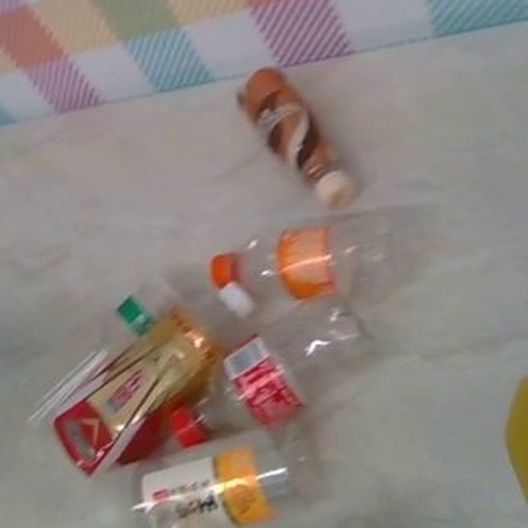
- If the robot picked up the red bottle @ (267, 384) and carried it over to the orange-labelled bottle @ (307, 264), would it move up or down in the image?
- up
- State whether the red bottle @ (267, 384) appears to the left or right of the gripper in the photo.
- right
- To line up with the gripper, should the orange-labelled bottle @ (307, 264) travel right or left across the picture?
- left
